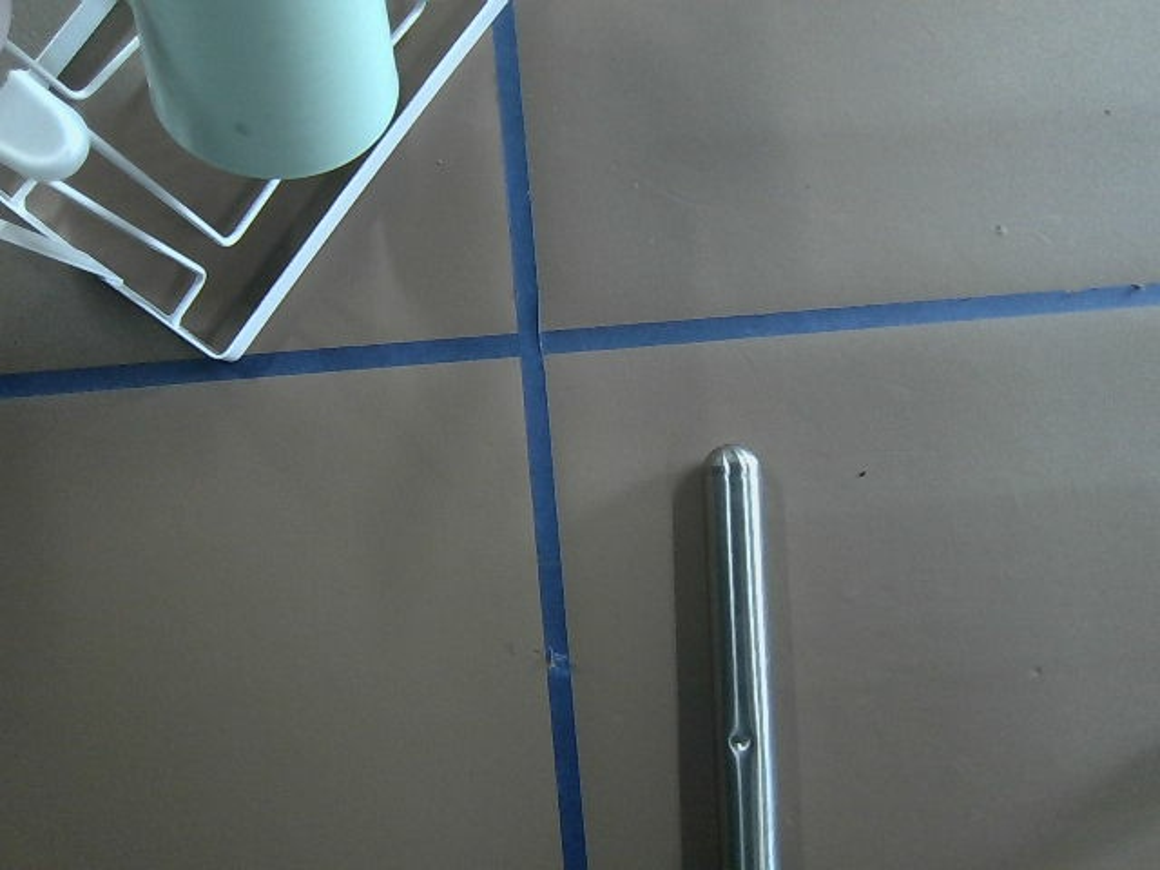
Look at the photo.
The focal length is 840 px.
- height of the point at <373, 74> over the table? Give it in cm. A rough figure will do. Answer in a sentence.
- Its height is 10 cm.
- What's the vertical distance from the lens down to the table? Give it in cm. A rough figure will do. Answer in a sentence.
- It's 35 cm up.
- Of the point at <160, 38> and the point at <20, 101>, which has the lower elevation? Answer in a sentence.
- It's the point at <160, 38>.
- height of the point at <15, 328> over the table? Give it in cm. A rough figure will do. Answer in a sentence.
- It's 0 cm up.
